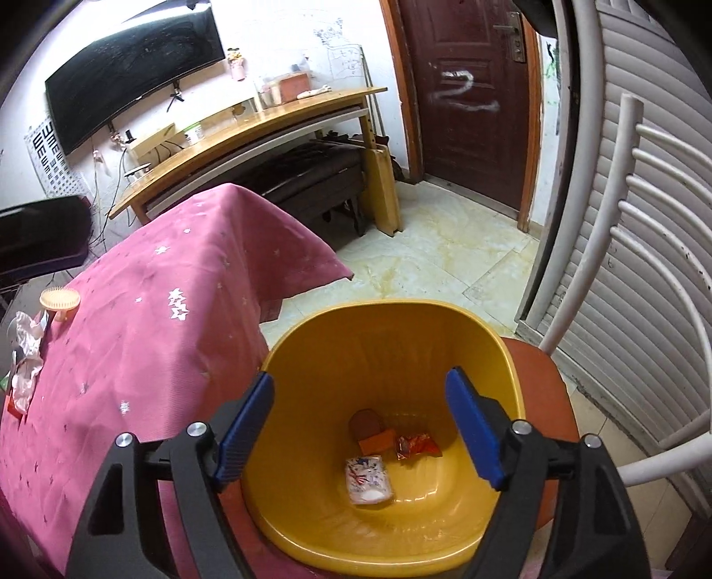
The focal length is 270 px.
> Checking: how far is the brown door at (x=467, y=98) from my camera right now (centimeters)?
Maybe 104.3 centimeters.
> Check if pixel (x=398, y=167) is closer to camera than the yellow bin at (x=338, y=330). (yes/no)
no
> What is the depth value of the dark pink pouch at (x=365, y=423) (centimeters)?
The dark pink pouch at (x=365, y=423) sits about 36.5 centimeters away.
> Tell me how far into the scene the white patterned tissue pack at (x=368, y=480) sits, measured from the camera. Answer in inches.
Depth: 12.5 inches.
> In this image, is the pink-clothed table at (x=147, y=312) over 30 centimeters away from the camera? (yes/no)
no
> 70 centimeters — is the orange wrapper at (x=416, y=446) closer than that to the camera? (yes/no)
yes
